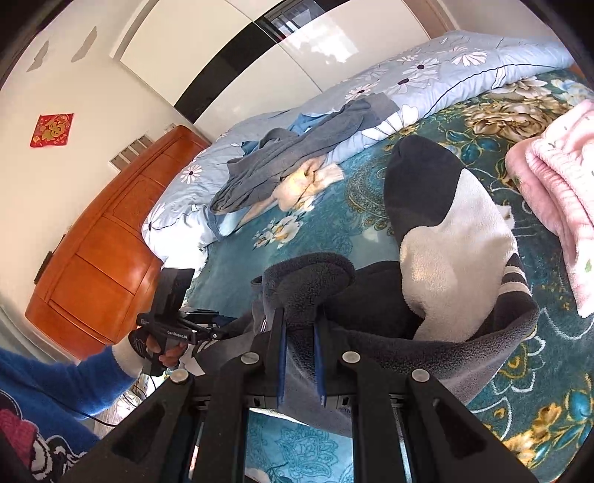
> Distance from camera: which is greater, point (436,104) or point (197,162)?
point (197,162)
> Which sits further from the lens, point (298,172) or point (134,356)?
Point (298,172) is more distant.
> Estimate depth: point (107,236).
83.8 centimetres.
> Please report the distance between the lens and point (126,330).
It's about 78.9 centimetres away.
